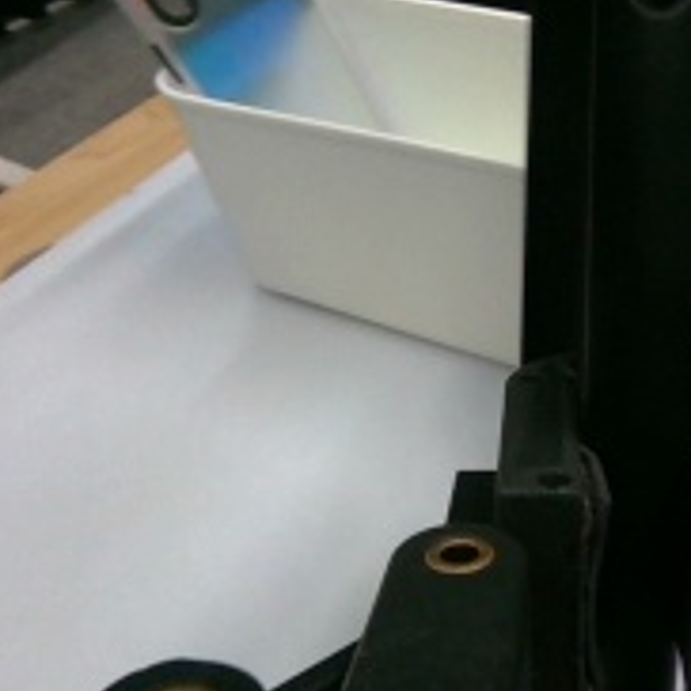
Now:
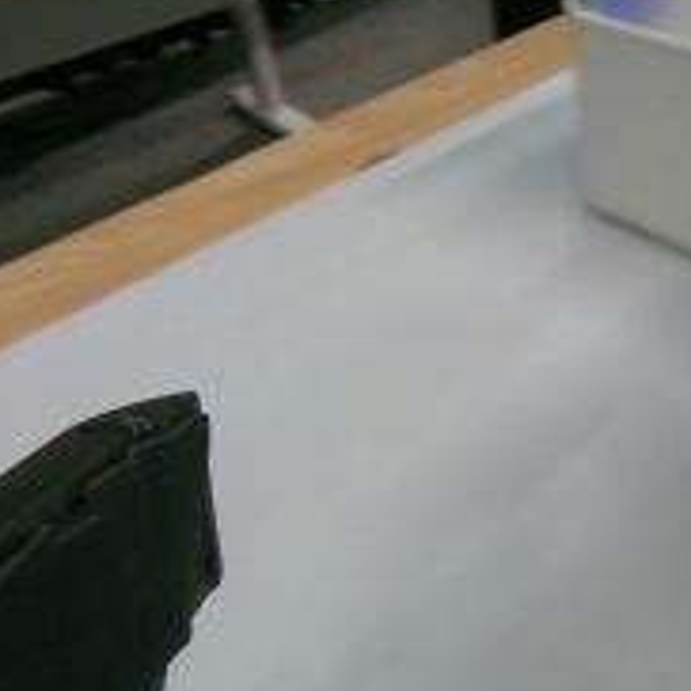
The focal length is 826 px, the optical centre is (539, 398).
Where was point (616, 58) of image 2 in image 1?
[227, 137]
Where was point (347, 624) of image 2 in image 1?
out of view
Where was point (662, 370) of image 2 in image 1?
[351, 469]
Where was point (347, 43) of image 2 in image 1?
[57, 75]
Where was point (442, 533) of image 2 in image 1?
out of view
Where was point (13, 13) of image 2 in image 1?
out of view
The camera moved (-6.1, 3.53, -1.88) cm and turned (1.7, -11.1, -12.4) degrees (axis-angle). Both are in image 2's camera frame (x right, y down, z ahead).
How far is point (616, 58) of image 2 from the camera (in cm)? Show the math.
Same point in image 1: (227, 137)
Lens distortion: small
With the camera's turn undone = (227, 137) rotated by (-1.7, 11.1, 12.4) degrees = (456, 134)
Parallax in x = 456 - 616 = -160 px
Pixels from centre = 456 - 539 = -83 px
Depth = (focal length * move right - pixels from centre * move ahead) / parallax = (826 * (-6.1) - (-83) * (-1.88)) / (-160) = (-5038.6 - 156.04) / (-160) = -5194.64 / (-160) = 32.5 cm
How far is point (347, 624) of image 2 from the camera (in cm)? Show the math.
Same point in image 1: out of view, so can't triangulate
Depth ≈ 24.1 cm
